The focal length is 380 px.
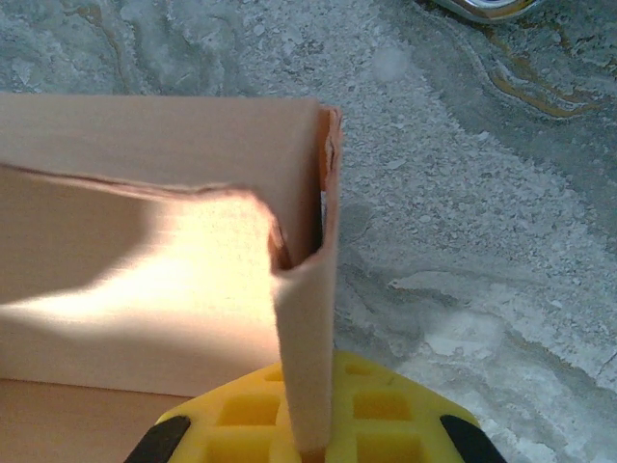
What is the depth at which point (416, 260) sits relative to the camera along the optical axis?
0.123 meters

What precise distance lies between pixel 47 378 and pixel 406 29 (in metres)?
0.174

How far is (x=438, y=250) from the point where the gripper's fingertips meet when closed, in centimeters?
5.8

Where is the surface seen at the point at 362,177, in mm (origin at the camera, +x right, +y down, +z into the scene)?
(17, -18, 126)

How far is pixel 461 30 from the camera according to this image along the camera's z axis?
125mm

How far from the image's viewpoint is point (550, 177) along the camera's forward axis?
0.393 feet

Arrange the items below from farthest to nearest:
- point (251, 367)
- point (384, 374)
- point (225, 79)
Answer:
point (225, 79)
point (251, 367)
point (384, 374)

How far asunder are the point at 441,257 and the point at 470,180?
0.027 metres

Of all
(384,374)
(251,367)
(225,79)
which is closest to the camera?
(384,374)

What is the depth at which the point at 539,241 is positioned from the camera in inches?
4.69

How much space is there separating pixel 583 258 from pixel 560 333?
0.025 m

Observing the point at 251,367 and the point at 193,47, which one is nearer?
the point at 251,367

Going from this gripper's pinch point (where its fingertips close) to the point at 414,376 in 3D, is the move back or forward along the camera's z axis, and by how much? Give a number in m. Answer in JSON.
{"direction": "forward", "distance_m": 0.028}

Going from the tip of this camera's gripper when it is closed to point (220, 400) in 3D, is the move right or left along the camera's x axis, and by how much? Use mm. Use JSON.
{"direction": "left", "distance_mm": 18}

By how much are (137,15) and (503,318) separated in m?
0.167

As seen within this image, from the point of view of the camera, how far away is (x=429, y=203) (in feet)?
0.405

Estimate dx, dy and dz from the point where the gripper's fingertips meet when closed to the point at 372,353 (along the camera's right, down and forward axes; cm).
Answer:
(1.9, 0.4, 3.0)

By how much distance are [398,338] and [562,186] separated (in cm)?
7.1

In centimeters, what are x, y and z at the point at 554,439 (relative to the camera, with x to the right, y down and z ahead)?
(7.6, 6.4, 11.6)

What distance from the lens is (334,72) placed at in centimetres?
12.9

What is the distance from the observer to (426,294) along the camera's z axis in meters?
0.122

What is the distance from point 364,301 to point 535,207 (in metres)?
0.062

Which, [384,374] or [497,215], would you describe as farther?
[497,215]

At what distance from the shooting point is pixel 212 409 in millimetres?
67

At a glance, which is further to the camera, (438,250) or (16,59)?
(16,59)

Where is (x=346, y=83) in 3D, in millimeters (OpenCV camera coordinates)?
(13, -51, 129)

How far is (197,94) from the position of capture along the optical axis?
13.4 centimetres
